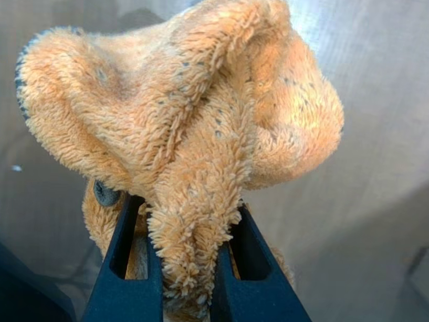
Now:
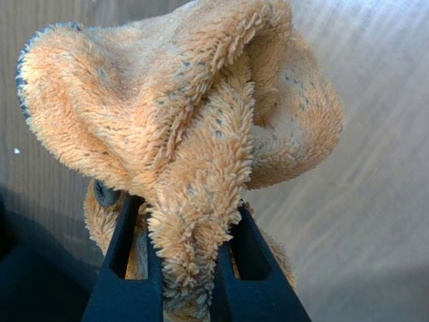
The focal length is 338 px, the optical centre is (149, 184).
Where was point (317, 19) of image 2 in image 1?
out of view
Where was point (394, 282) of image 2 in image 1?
[361, 225]
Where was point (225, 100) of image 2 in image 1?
moved
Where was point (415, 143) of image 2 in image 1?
[344, 81]
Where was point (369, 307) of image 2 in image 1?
[346, 259]
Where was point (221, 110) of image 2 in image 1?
moved
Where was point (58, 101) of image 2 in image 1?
moved
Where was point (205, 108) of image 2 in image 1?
moved
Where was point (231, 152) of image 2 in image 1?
moved
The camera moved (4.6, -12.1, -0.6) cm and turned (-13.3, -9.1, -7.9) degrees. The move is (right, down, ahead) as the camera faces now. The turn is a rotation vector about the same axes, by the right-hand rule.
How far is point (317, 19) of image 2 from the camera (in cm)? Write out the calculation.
Match in image 1: out of view, so can't triangulate
Depth by eye ≈ 26.8 cm
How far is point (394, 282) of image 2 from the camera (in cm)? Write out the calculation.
Match in image 1: (361, 225)
Lens distortion: too large to triangulate
Depth by eye ≈ 40.6 cm
